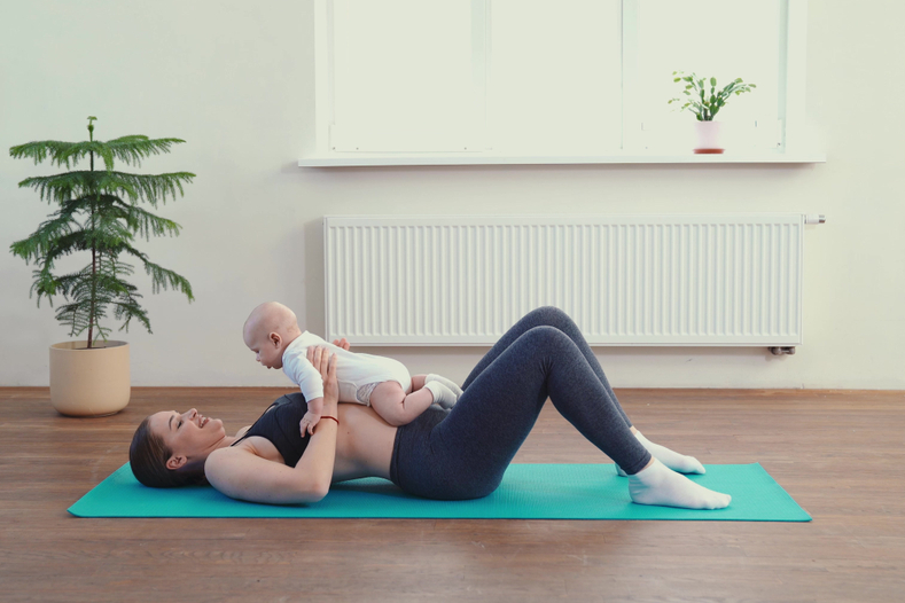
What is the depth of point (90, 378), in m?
2.992
